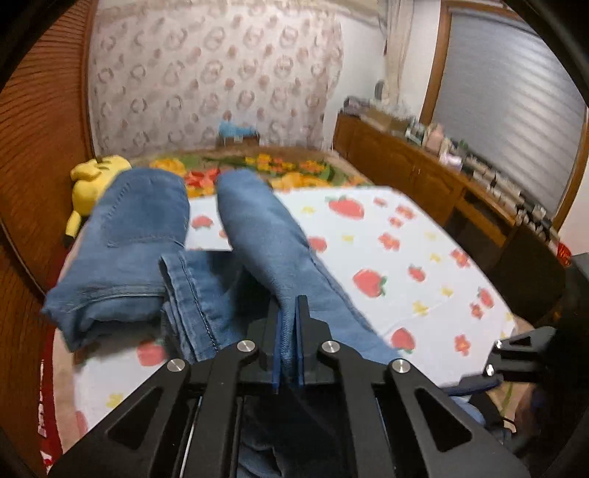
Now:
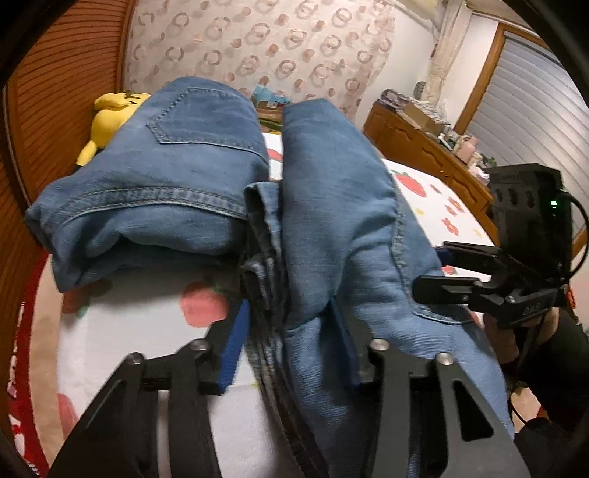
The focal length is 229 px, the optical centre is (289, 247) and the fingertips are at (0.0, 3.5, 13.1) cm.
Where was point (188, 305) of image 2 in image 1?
[141, 354]
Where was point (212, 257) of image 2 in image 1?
[145, 321]
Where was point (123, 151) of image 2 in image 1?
[87, 257]
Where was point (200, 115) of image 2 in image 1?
[135, 209]
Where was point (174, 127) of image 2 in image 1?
[117, 227]
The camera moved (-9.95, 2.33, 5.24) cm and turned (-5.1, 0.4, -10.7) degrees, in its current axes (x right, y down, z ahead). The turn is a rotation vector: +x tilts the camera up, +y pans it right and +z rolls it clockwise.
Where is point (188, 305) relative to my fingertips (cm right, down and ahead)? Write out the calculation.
In image 1: (141, 354)
Lens distortion: too large to triangulate
Depth ≈ 12.2 cm
Right of the camera ≈ -5.9 cm
Down from the camera ≈ 3.4 cm
From the fingertips = (right, down, depth) - fingertips = (-5.9, 3.4, 12.2) - (0.0, 3.5, 13.1) = (-5.9, -0.1, -0.9) cm
Between the fingers? no
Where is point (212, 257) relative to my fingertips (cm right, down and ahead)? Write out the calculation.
In image 1: (145, 321)
Lens distortion: too large to triangulate
Depth ≈ 13.0 cm
Right of the camera ≈ -4.6 cm
Down from the camera ≈ 0.6 cm
From the fingertips = (right, down, depth) - fingertips = (-4.6, 0.6, 13.0) - (0.0, 3.5, 13.1) = (-4.6, -2.9, -0.1) cm
Between the fingers? no
